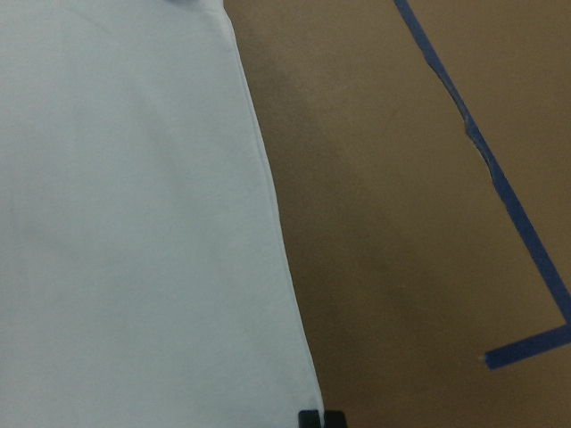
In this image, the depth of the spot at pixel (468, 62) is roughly 31.2cm.
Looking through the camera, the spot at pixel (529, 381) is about 23.7cm away.
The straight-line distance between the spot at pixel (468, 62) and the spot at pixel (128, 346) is 31.5cm.
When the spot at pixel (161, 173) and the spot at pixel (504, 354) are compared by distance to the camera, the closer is the spot at pixel (504, 354).
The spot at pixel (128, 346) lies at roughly 26.2cm from the camera.
